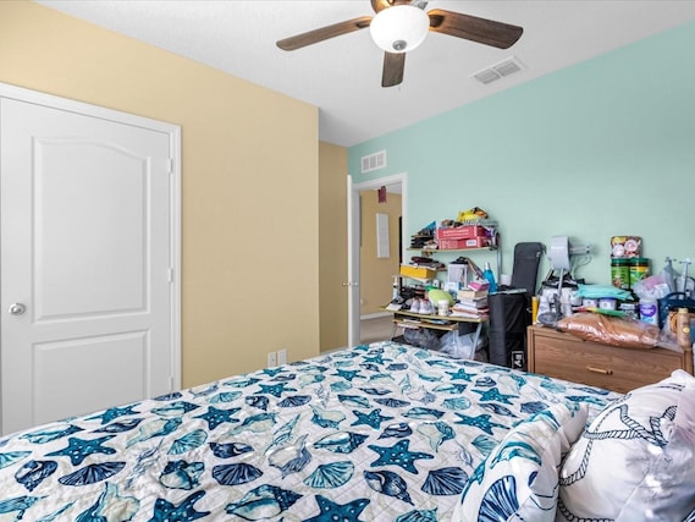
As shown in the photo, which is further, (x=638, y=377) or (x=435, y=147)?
(x=435, y=147)

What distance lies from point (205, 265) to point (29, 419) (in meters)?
1.32

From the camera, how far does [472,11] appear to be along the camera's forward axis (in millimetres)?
2095

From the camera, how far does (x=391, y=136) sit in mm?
3943

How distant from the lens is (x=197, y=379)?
2643 mm

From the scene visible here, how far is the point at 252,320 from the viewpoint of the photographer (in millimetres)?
2921

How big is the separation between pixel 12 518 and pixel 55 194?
194 cm

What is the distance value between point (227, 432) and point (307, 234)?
91.9 inches

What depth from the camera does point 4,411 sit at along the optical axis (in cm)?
197

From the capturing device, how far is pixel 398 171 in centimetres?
389

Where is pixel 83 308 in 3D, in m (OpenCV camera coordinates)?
(-1.64, 0.30, 2.21)

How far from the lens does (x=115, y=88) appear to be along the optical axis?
2314 mm

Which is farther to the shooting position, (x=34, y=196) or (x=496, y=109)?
(x=496, y=109)

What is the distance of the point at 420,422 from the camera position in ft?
3.72

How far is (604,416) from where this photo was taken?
0.72m

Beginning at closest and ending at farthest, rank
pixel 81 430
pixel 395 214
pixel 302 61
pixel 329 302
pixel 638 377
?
pixel 81 430 → pixel 638 377 → pixel 302 61 → pixel 329 302 → pixel 395 214

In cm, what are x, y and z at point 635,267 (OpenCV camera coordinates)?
(190, 4, 231)

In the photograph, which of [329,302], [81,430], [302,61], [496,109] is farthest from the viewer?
[329,302]

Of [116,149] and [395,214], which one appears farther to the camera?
[395,214]

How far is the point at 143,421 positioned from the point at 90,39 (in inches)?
93.1

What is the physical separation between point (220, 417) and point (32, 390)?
164 cm

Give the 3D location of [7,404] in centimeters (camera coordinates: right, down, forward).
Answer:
(-188, 79, 198)

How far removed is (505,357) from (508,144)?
177cm
